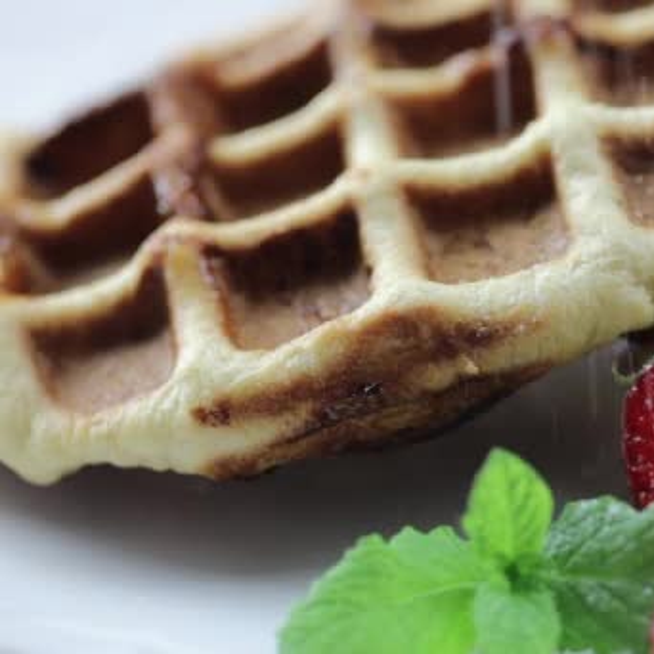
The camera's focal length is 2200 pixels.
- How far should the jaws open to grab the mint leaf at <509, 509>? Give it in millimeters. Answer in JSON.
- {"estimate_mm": 9}
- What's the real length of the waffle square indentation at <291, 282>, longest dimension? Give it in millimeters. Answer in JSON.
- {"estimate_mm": 19}
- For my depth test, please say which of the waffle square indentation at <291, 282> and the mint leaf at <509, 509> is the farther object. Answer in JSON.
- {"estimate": "waffle square indentation"}
